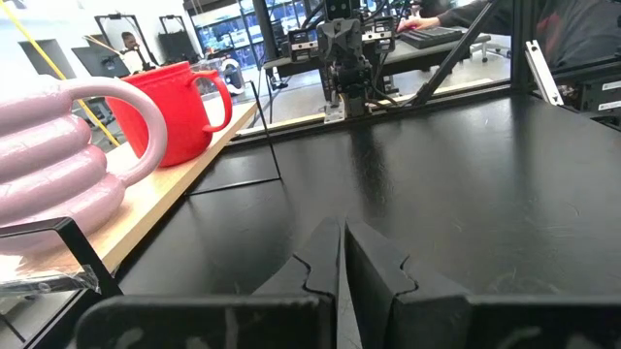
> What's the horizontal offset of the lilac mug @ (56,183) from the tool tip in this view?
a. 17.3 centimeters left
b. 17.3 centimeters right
a.
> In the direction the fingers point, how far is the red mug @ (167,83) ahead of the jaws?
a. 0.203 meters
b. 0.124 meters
a.
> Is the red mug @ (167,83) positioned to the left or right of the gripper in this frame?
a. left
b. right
a.
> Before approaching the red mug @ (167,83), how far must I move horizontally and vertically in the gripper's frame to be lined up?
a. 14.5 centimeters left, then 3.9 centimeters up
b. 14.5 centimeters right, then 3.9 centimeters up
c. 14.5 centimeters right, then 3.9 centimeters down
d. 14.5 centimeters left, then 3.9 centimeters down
a.
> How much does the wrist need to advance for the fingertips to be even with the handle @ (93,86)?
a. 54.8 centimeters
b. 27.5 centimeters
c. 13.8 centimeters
c.
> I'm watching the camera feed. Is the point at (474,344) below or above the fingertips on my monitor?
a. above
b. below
b.
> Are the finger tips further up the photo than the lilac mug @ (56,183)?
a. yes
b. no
b.
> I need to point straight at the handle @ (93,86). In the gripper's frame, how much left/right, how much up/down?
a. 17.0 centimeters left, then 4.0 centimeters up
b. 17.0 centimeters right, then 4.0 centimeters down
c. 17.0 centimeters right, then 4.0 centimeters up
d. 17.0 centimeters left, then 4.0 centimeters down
a.
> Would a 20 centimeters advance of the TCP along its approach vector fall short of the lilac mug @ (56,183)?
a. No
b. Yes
a.
